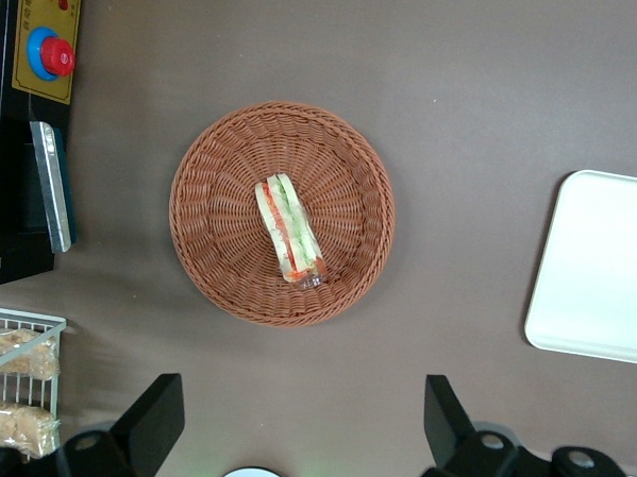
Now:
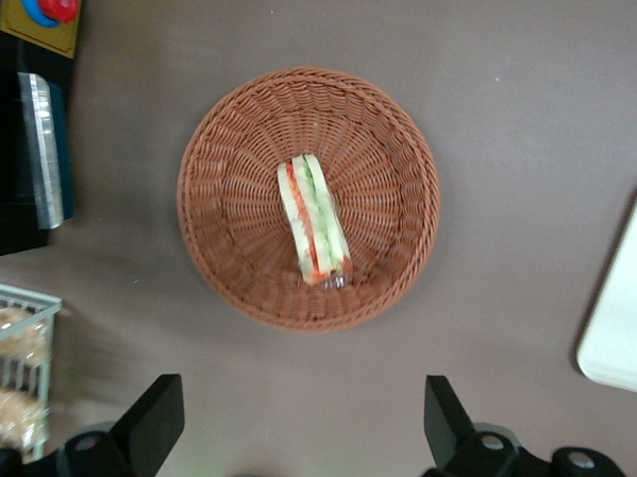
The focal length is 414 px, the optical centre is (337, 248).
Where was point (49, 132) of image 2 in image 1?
[56, 169]
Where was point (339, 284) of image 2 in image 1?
[316, 283]
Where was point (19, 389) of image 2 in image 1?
[31, 404]
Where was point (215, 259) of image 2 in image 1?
[205, 270]
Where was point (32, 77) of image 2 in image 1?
[40, 124]
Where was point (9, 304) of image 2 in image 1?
[18, 326]
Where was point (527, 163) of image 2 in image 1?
[466, 168]
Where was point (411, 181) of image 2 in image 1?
[369, 190]
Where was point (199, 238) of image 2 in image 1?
[190, 252]
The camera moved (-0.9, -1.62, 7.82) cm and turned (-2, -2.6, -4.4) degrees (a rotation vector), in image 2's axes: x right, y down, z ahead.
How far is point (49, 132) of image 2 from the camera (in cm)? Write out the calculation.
In image 1: (56, 169)
Lens distortion: small
Corrected for the turn = (56, 169) rotated by (2, 2.6, 4.4) degrees = (88, 136)
Disparity in x = 88 - 49 = 39 px
Pixels from centre = 88 - 337 = -249 px
Depth = (focal length · move right - pixels from centre · move ahead) / disparity = (414 · (-0.9) - (-249) · 7.82) / 39 = (-372.6 - (-1947.18)) / 39 = 1574.58 / 39 = 40.4 cm
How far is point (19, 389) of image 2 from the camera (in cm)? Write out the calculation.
In image 1: (31, 404)
Lens distortion: small
Corrected for the turn = (31, 404) rotated by (2, 2.6, 4.4) degrees = (52, 361)
Disparity in x = 52 - 19 = 33 px
Pixels from centre = 52 - 337 = -285 px
Depth = (focal length · move right - pixels from centre · move ahead) / disparity = (414 · (-0.9) - (-285) · 7.82) / 33 = (-372.6 - (-2228.7)) / 33 = 1856.1 / 33 = 56.2 cm
